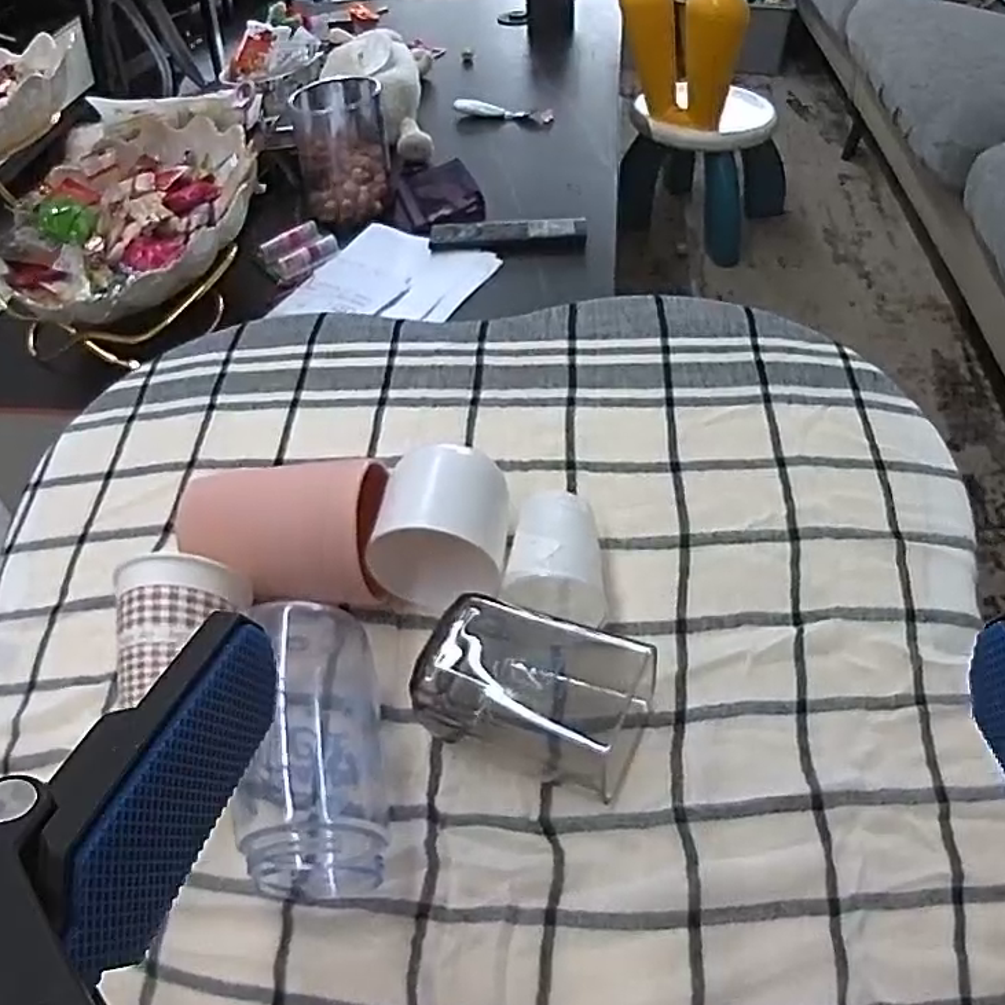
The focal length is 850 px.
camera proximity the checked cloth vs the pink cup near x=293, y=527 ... the checked cloth
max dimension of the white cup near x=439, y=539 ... 3.5 inches
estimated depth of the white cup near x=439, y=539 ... 15.2 inches
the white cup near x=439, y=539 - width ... 2.4 inches
